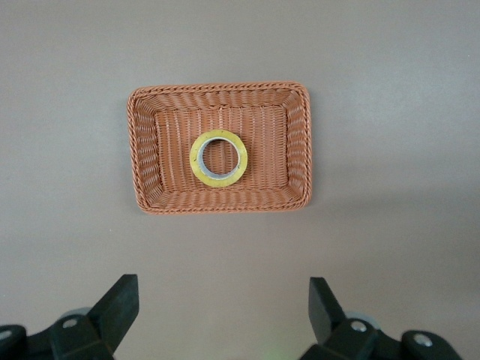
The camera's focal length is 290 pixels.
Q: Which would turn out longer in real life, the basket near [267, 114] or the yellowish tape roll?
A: basket
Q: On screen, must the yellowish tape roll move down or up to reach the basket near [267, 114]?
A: up
